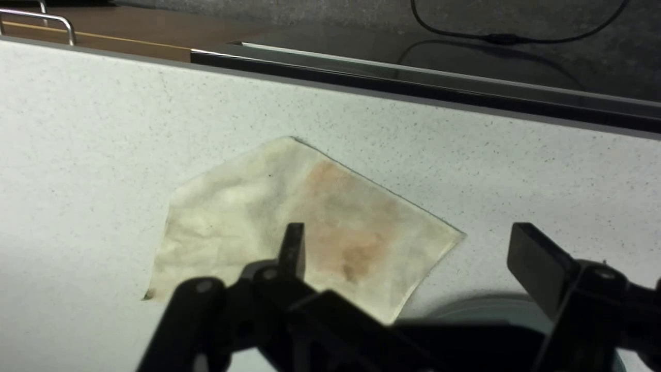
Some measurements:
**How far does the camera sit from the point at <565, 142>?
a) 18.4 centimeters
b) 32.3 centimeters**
b

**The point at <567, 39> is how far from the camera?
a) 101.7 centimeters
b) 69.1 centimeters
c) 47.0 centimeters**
a

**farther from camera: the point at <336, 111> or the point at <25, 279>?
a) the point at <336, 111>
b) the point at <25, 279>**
b

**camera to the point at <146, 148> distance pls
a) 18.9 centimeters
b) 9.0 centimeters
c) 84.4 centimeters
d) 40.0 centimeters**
d

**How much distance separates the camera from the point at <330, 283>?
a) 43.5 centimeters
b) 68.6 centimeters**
a

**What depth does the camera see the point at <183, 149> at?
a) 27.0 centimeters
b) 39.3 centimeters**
b

